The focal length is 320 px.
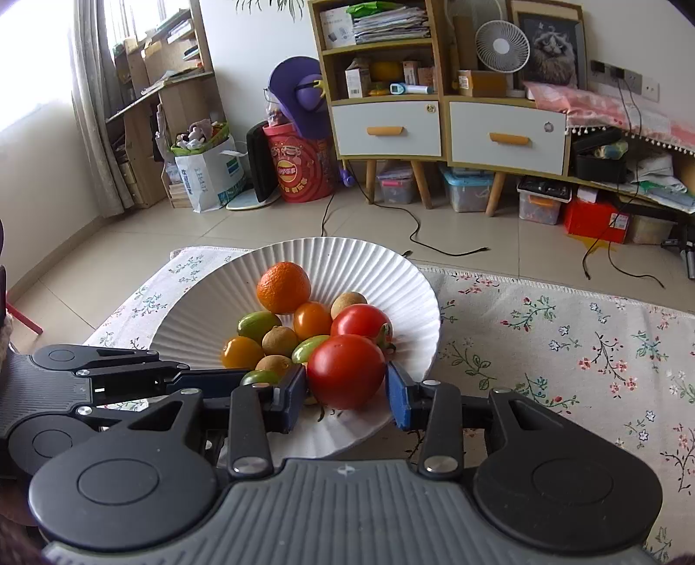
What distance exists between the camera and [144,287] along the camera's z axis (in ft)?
1.21

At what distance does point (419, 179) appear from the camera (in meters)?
1.03

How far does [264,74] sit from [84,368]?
1.51 meters

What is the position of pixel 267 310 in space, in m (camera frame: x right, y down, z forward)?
(-0.058, 0.011, 0.241)

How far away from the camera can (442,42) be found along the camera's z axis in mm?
705

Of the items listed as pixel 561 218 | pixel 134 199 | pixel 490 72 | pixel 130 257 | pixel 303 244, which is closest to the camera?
pixel 303 244

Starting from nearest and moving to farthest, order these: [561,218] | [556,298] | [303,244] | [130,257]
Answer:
[556,298] < [303,244] < [561,218] < [130,257]

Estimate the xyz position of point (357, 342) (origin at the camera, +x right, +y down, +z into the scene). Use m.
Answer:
(0.006, 0.021, 0.142)

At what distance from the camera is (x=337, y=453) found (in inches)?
5.22

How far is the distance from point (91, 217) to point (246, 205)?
1374 millimetres

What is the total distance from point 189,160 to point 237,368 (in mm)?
1412

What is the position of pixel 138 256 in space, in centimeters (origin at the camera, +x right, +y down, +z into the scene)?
(-93.7, -17.8, 125.1)

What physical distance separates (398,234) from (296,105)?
0.61 m

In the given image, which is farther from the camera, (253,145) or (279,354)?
(253,145)

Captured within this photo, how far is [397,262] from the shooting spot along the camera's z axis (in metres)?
0.24

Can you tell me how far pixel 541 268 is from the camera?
76.1cm

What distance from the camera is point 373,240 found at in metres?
0.98

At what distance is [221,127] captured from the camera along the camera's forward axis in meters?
1.32

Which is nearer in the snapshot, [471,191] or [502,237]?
[502,237]

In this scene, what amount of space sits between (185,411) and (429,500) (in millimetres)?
64

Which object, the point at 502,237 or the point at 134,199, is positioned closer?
the point at 502,237

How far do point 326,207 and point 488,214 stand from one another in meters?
0.60

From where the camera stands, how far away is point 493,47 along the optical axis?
69.6cm
